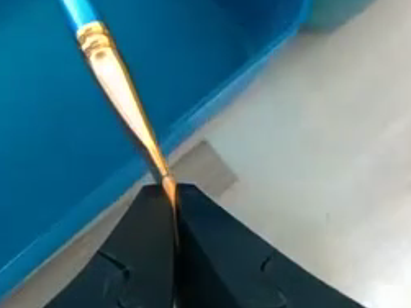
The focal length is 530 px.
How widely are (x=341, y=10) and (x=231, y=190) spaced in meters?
0.084

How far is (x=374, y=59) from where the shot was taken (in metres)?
0.242

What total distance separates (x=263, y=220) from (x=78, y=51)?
0.110 meters

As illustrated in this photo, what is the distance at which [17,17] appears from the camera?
0.239m

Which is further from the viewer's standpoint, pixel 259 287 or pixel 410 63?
pixel 410 63

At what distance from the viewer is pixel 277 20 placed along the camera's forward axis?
0.666 feet

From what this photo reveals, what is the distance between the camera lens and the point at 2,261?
0.221m

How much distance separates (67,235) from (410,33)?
0.562ft

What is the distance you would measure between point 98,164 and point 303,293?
0.563 ft

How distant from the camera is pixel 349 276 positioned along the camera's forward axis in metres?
0.226

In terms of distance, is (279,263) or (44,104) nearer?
(279,263)

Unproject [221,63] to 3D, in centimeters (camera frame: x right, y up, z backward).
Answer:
(0.7, 4.0, -23.7)

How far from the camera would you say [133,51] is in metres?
0.238

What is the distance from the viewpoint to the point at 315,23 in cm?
22.4

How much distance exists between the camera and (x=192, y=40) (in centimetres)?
23.9

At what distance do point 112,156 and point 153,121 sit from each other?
0.023 m

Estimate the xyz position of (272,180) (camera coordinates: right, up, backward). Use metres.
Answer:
(0.027, -0.011, -0.232)

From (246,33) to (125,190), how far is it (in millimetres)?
86

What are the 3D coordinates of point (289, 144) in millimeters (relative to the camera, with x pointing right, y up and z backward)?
(35, 4, -234)

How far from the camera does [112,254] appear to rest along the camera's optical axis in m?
0.074

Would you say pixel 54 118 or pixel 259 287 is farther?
pixel 54 118
